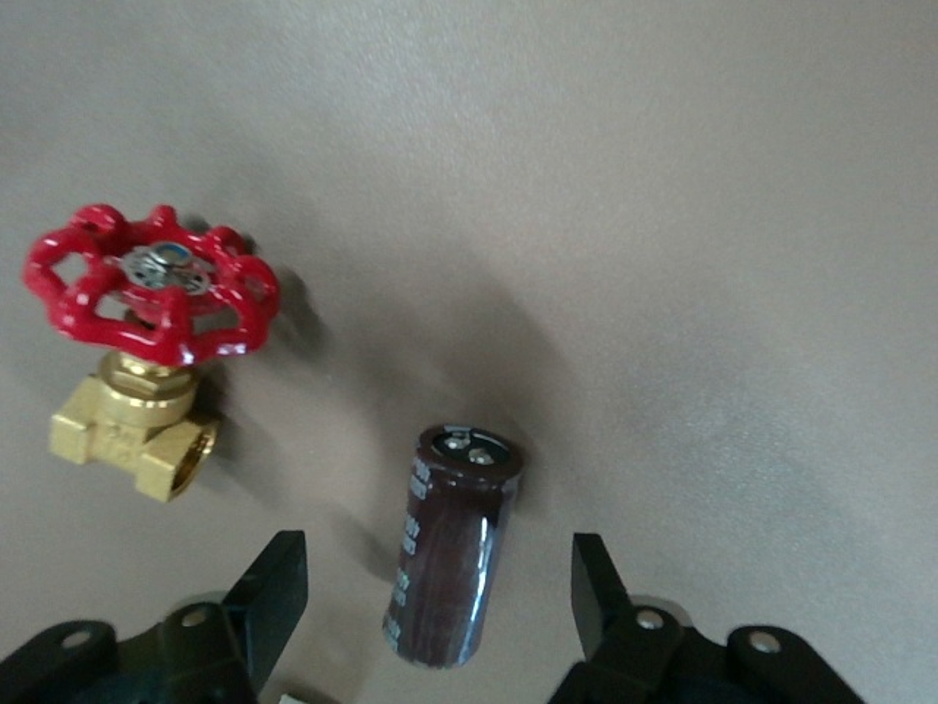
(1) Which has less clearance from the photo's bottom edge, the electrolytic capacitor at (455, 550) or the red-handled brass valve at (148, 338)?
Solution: the electrolytic capacitor
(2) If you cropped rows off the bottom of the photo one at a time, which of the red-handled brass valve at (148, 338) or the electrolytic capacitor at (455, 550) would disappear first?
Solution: the electrolytic capacitor
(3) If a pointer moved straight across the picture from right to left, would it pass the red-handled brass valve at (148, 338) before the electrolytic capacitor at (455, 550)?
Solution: no
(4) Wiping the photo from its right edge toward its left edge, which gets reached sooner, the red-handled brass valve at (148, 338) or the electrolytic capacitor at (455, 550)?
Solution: the electrolytic capacitor
